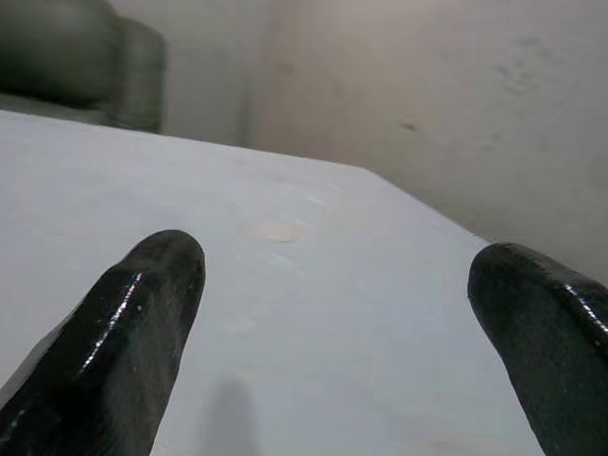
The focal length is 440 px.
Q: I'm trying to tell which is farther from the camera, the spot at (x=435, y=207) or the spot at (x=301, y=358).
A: spot at (x=435, y=207)
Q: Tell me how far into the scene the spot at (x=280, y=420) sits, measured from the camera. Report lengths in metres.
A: 0.255
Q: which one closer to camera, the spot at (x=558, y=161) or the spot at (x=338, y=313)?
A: spot at (x=338, y=313)
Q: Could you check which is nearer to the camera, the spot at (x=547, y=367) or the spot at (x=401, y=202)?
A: spot at (x=547, y=367)
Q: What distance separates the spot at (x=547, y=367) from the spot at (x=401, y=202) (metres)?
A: 0.796
